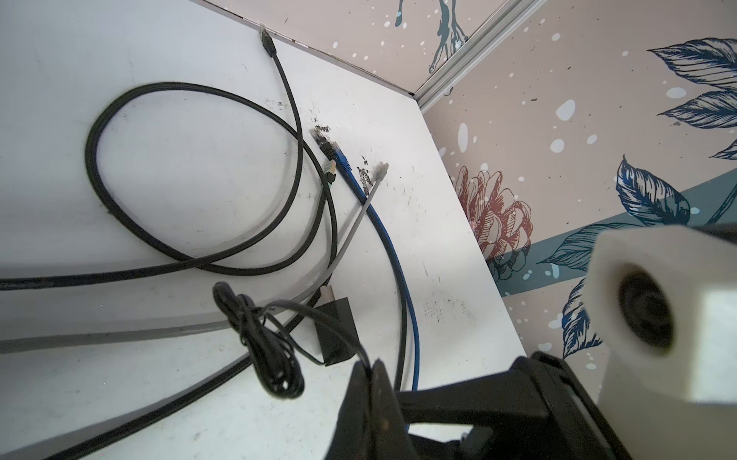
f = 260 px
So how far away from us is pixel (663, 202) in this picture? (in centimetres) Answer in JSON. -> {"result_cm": 41.7}
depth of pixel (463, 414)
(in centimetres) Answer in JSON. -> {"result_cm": 9.9}
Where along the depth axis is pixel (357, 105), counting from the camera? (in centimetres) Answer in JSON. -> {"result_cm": 45.9}
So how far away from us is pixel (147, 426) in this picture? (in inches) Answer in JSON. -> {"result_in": 6.1}
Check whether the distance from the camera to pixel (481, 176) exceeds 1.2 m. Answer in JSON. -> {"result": false}
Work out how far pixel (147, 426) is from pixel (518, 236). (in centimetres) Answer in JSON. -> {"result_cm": 63.4}
